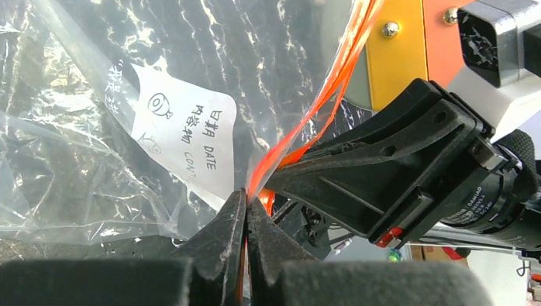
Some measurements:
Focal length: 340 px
**Question:** Between the surface at (105, 23) and the surface at (25, 34), how far is it?
**Answer:** The 3D distance between the surface at (25, 34) and the surface at (105, 23) comes to 6.8 cm.

**Question:** The surface at (105, 23) — depth?
**Answer:** The camera is separated from the surface at (105, 23) by 29.2 cm.

**Question:** Could you work out the distance between the surface at (335, 153) and the surface at (377, 135)?
**Answer:** distance from the surface at (335, 153) to the surface at (377, 135) is roughly 2.9 cm

**Question:** Let me know how far beyond the surface at (470, 36) the surface at (25, 34) sits along the viewing direction.
**Answer:** Seen from the camera, the surface at (25, 34) lies further off than the surface at (470, 36) by about 4.2 cm.

**Question:** the surface at (335, 153) vs the surface at (215, 66), which is further away
**Answer:** Of the surface at (335, 153) and the surface at (215, 66), the one farther from the camera is the surface at (215, 66).

**Question:** How far is it from the surface at (215, 66) over to the surface at (470, 36)?
**Answer:** Measured in 3D, the distance from the surface at (215, 66) to the surface at (470, 36) is 27.0 cm.

